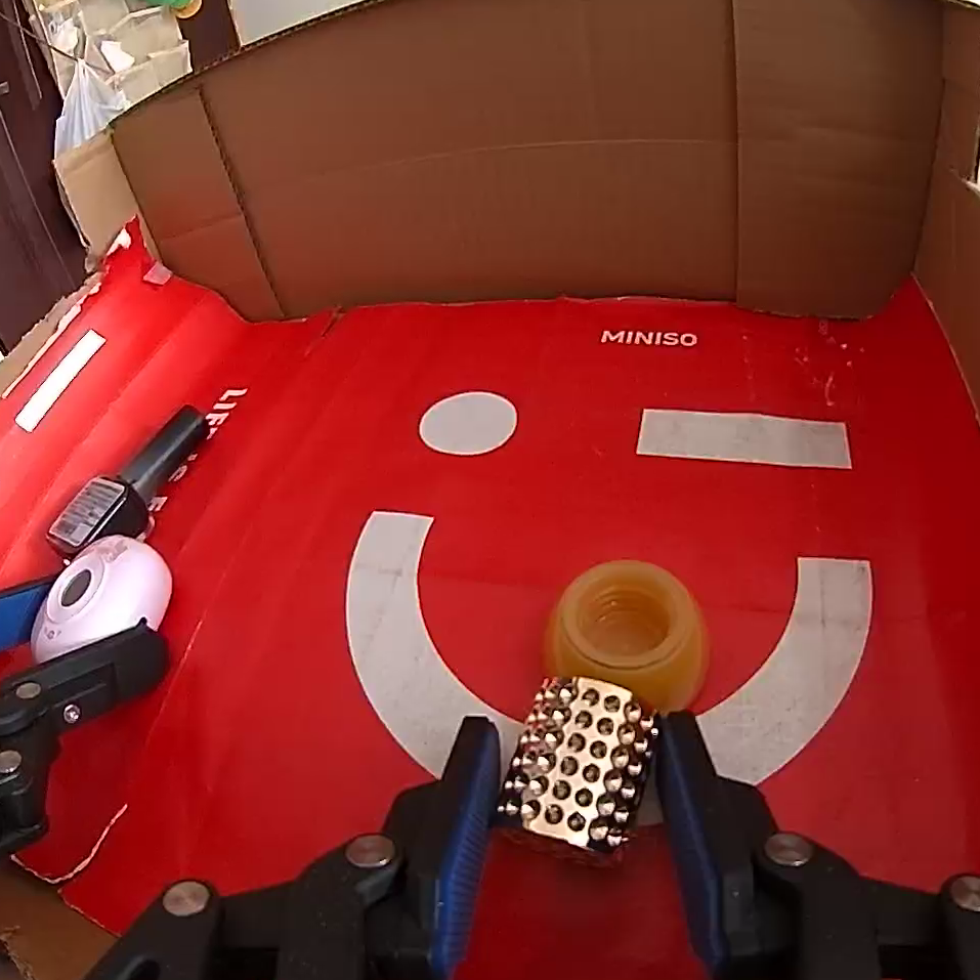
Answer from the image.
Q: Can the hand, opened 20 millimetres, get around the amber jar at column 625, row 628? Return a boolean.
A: false
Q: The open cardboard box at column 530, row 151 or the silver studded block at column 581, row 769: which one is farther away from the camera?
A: the open cardboard box
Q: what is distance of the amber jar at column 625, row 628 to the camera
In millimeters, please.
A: 130 millimetres
